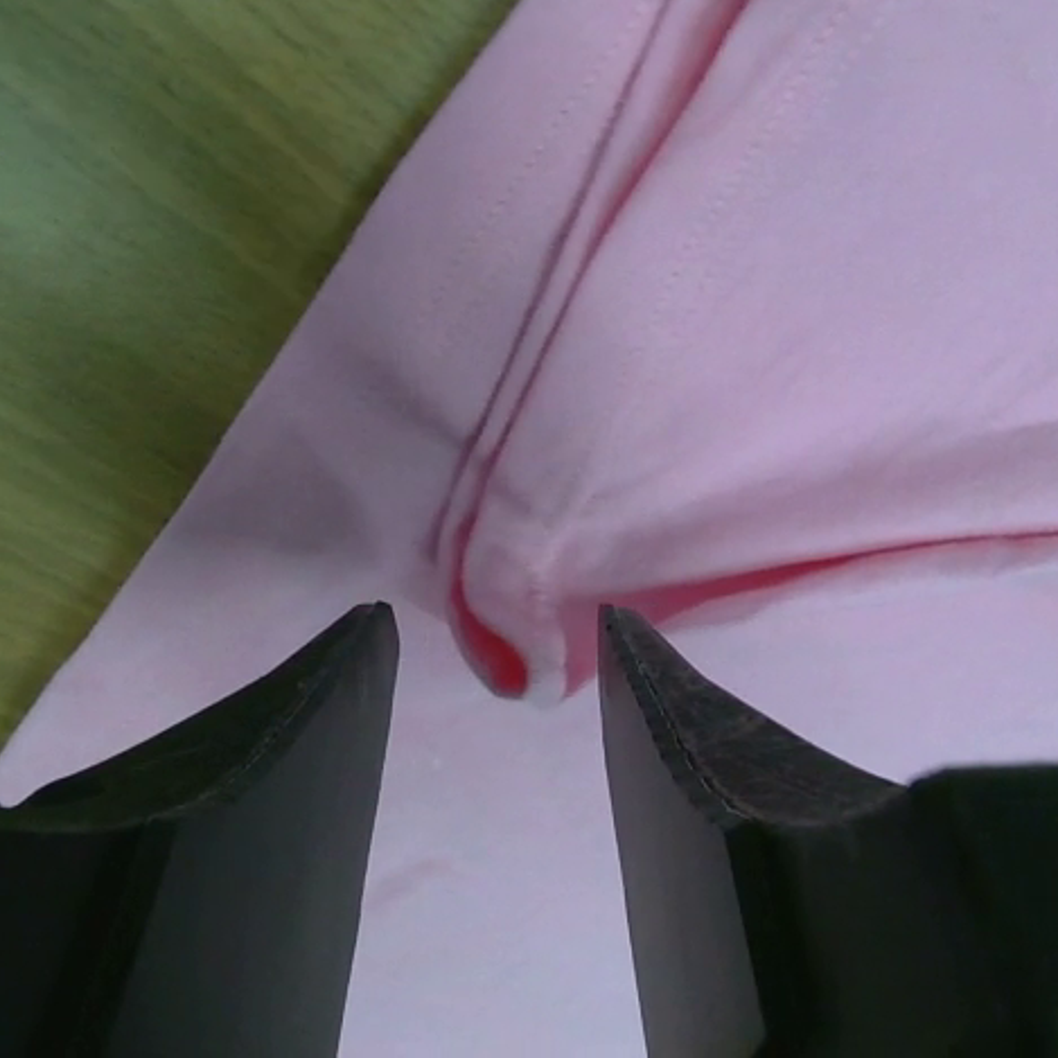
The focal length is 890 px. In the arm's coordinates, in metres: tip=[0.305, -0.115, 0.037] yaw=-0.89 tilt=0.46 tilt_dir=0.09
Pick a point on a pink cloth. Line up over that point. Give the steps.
Pink cloth: at (524, 619)
Going straight down, the gripper lands at: (474, 575)
Error right in the picture ≈ 0.008 m
Error up in the picture ≈ -0.009 m
Picture right, in the arm's axes = (cos(yaw), sin(yaw)) = (cos(-0.89), sin(-0.89)) = (0.629, -0.777)
Picture up, in the arm's axes = (-sin(yaw), cos(yaw)) = (0.777, 0.629)
Move = error right × picture right + error up × picture up = 0.008 × (0.629, -0.777) + (-0.009) × (0.777, 0.629) = (-0.002, -0.012) m
Goal = tip + move = (0.305, -0.115) + (-0.002, -0.012) = (0.303, -0.127) m
Length of the move = √((-0.002)² + (-0.012)²) = 0.012 m
Lined up already (within 0.02 m)? 0.012 < 0.02, so yes
